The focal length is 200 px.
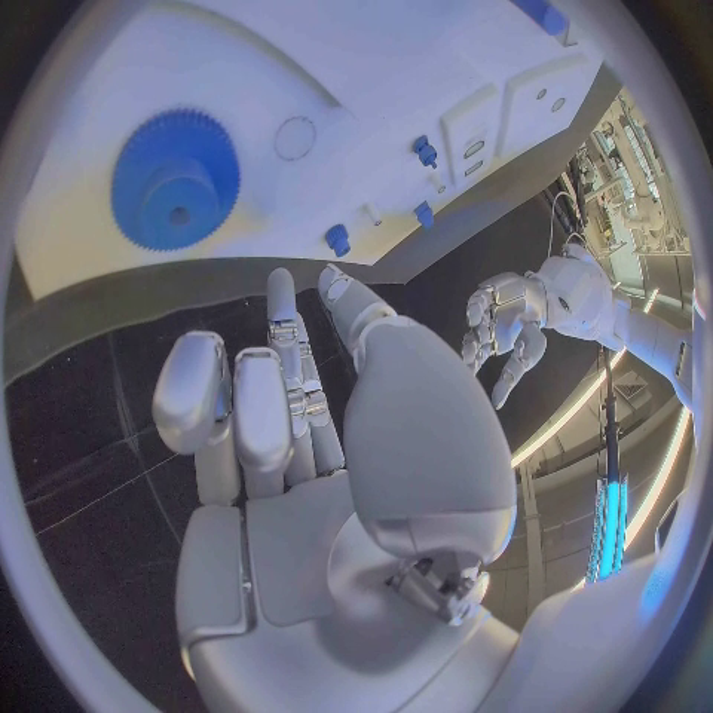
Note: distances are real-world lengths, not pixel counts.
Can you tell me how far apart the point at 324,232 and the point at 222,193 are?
0.117 metres

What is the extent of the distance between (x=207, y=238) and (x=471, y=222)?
1.683 feet

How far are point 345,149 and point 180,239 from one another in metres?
0.103

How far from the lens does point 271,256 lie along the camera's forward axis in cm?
16.3

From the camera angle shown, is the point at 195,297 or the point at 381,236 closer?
the point at 195,297

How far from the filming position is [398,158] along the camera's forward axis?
0.125 m

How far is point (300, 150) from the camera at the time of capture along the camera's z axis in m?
0.087

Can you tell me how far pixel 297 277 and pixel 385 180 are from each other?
13.5 cm

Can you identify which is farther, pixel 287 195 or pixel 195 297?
pixel 195 297

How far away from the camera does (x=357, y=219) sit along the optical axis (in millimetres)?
184

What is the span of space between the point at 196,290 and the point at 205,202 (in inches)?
3.98

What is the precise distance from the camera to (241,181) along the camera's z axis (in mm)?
83

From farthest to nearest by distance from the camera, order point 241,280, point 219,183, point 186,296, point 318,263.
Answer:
1. point 318,263
2. point 241,280
3. point 186,296
4. point 219,183

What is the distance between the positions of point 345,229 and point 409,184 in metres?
0.074

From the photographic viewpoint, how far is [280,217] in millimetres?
127

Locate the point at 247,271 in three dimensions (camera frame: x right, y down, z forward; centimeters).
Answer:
(-9.2, -6.2, 16.1)

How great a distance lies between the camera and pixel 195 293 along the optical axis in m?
0.138

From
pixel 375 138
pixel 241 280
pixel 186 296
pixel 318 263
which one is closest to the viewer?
pixel 375 138

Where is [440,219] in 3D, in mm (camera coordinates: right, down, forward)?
(153, -186, 288)

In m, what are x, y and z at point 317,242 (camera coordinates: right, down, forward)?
(-0.032, -0.091, 0.186)

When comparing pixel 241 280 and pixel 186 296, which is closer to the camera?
pixel 186 296

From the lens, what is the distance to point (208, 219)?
2.77 inches

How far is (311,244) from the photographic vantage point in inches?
7.18
